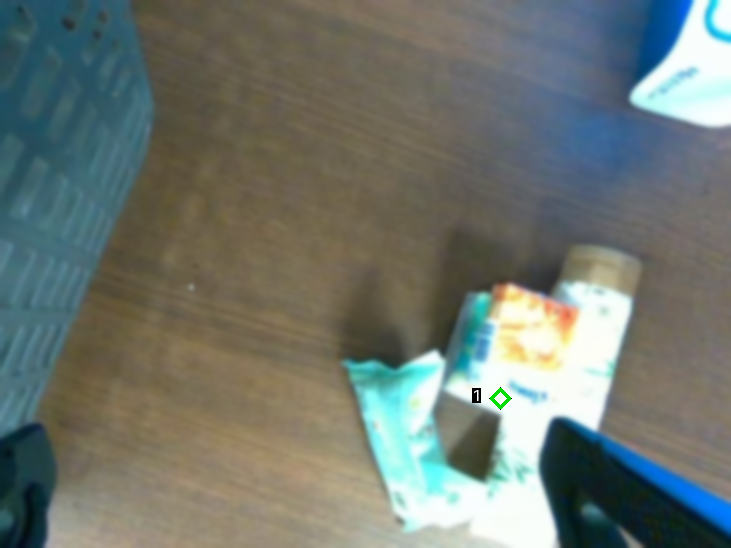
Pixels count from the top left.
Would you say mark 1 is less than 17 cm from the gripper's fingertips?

no

